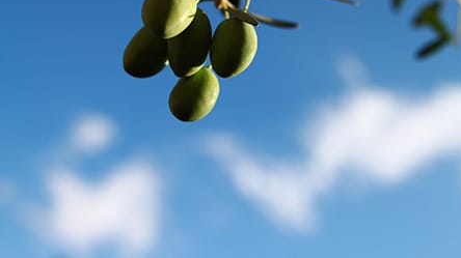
> How wide does the hand have to open to take the cluster of olives @ column 188, row 49 (centimeters)? Roughly is fine.
4 centimetres
> the depth at the green olive @ column 190, row 47 (centimeters)? Roughly is fine.
29 centimetres
> How far is the cluster of olives @ column 188, row 49 from where the picture was taken (centimeters)? Roughly is fine.
29 centimetres
> How long is the green olive @ column 190, row 47 in reality (centimeters)? Roughly is fine.
2 centimetres
